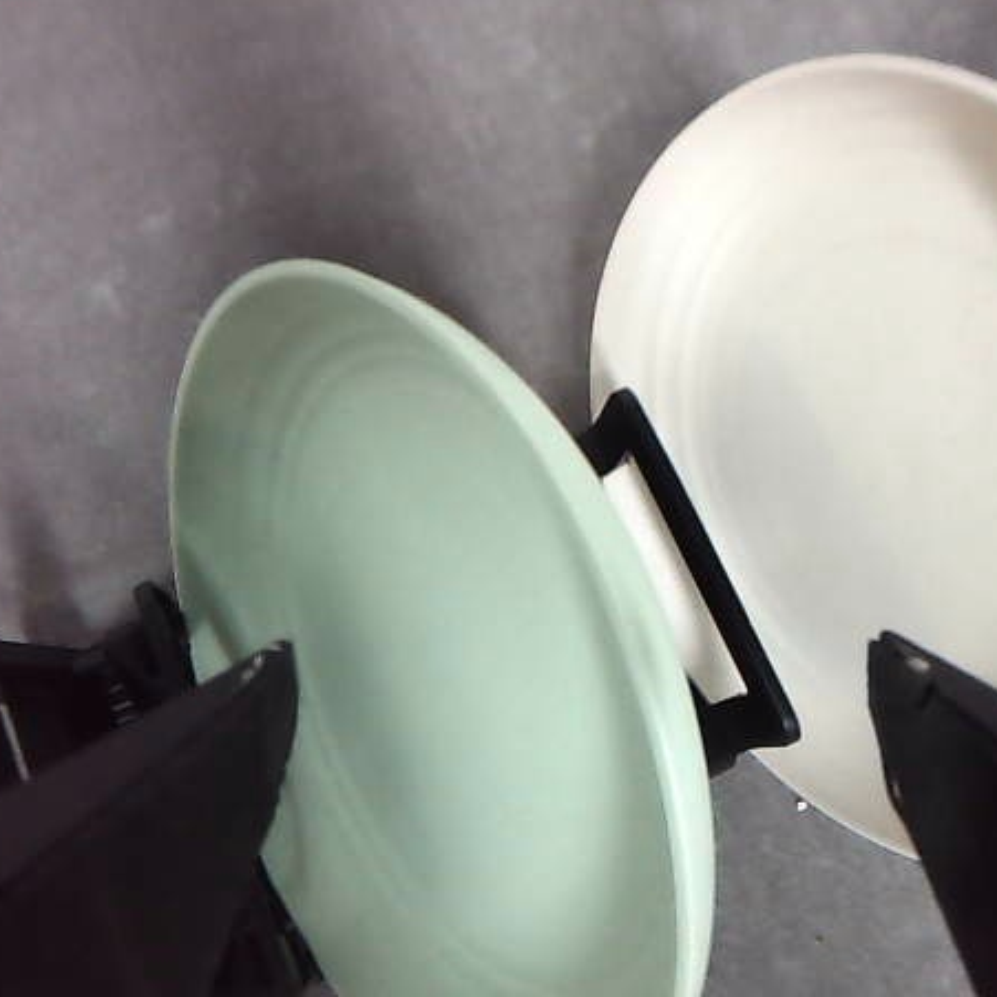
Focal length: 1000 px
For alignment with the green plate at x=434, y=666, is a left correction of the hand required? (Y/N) Y
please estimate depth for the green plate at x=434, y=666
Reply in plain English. Somewhere near 24.1 cm.
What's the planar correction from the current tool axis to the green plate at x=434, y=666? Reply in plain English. It's 3.6 cm left and 5.8 cm down in the gripper's frame.
